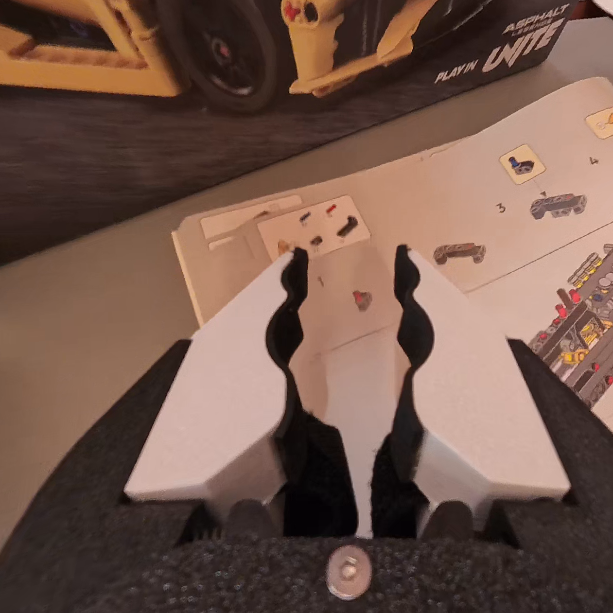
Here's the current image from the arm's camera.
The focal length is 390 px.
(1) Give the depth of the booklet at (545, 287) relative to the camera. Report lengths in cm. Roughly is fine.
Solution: 18 centimeters
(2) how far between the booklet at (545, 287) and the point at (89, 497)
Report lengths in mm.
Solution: 194 millimeters
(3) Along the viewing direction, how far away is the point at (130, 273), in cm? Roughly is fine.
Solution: 20 centimeters
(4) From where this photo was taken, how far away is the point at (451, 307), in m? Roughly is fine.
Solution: 0.10 meters
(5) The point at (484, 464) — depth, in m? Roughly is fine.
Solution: 0.06 meters
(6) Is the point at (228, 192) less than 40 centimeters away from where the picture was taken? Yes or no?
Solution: yes
